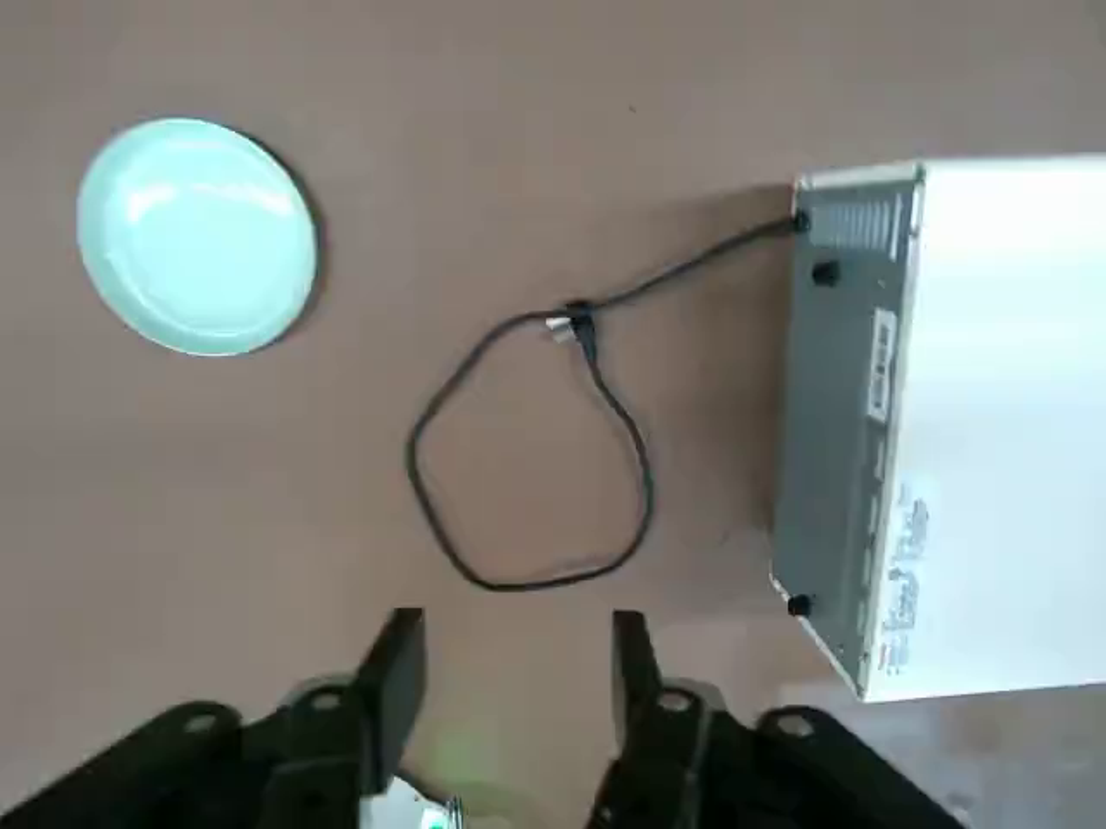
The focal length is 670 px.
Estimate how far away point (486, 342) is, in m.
0.590
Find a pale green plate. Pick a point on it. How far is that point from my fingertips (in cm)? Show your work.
Where the fingertips would meet: at (520, 641), depth: about 15.6 cm
Pale green plate: at (194, 223), depth: about 54.3 cm
Forward = object depth - fingertip depth = 54.3 - 15.6 = 38.7 cm
Right of the fingertips: about -28.7 cm
Down from the fingertips: about -21.4 cm
Total distance = sqrt(forward^2 + right^2 + down^2) = sqrt(38.7^2 + (-28.7)^2 + (-21.4)^2) = 52.7 cm
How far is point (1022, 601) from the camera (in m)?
0.451
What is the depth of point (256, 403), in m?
0.596
